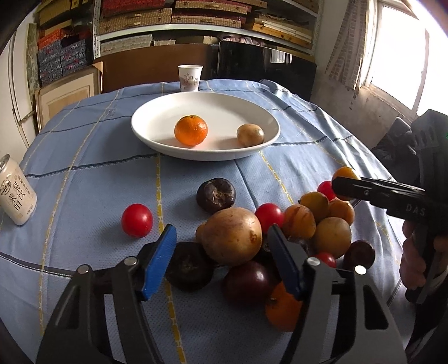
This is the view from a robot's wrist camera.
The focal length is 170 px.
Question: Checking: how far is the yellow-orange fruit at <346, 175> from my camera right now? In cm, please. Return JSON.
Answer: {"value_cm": 14.9}

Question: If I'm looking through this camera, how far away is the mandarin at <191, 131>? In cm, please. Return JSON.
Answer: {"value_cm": 22.3}

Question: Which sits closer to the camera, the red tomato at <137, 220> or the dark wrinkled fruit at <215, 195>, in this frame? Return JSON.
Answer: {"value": "red tomato"}

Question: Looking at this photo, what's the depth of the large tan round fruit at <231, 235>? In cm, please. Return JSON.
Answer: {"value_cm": 11.0}

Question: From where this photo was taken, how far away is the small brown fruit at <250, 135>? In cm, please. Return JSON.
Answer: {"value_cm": 24.2}

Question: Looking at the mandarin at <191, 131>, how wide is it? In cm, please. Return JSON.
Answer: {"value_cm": 4.6}

